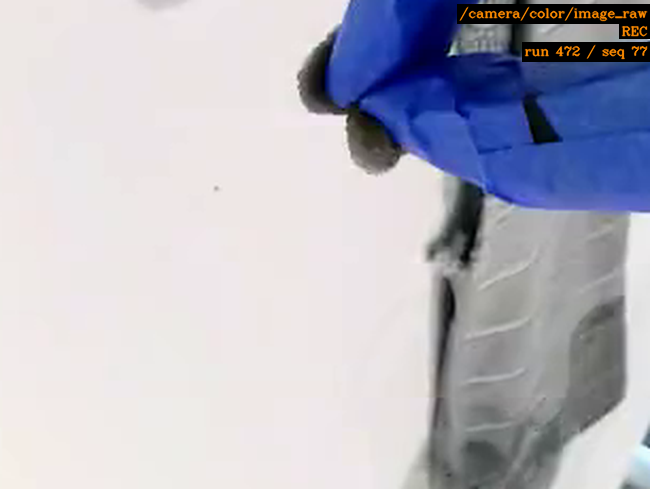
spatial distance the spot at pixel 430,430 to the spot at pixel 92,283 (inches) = 7.0
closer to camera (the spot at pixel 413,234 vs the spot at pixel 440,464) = spot at pixel 413,234
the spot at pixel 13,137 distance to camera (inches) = 5.4
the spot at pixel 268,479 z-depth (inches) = 9.3
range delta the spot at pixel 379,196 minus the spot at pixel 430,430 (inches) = -3.2
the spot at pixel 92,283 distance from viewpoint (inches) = 6.3
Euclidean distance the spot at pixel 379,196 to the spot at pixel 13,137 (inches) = 4.4
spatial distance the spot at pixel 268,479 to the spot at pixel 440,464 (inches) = 4.3
